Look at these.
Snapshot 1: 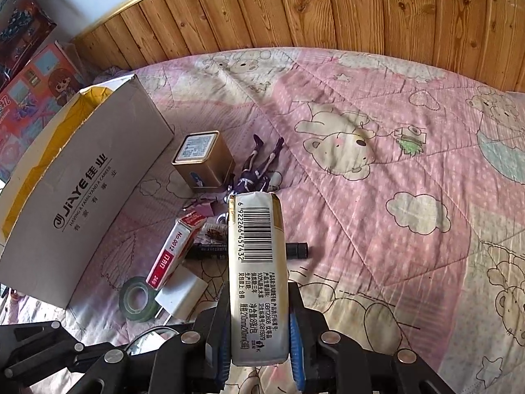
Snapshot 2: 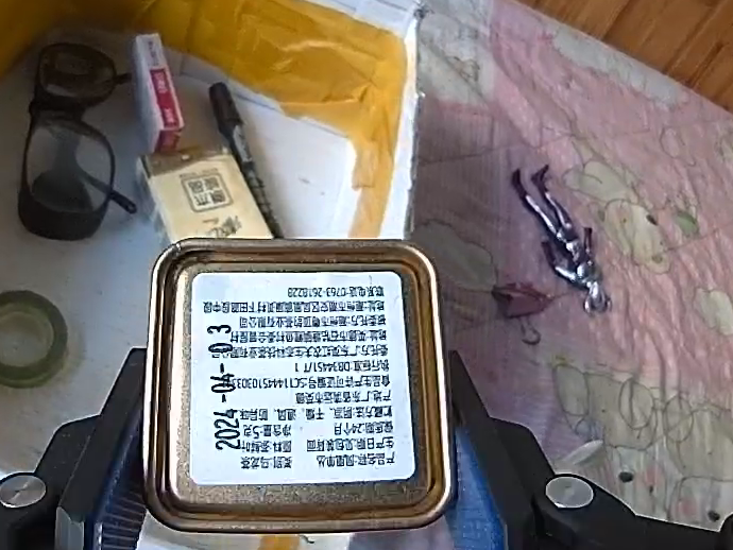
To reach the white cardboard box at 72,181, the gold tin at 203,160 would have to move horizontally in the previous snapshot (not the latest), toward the left.
